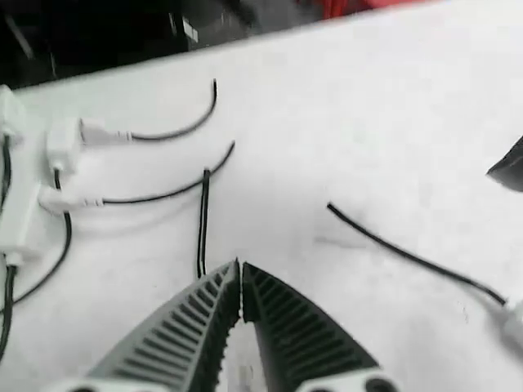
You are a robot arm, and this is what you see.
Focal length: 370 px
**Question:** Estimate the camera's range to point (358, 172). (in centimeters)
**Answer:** about 30.4 centimeters

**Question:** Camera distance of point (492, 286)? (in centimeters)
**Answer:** about 25.5 centimeters

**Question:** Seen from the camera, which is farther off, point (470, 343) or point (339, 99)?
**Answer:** point (339, 99)

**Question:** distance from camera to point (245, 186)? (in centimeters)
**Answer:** about 29.7 centimeters

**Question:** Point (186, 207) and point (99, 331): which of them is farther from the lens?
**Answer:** point (186, 207)

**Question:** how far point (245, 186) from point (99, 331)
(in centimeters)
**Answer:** about 14.4 centimeters

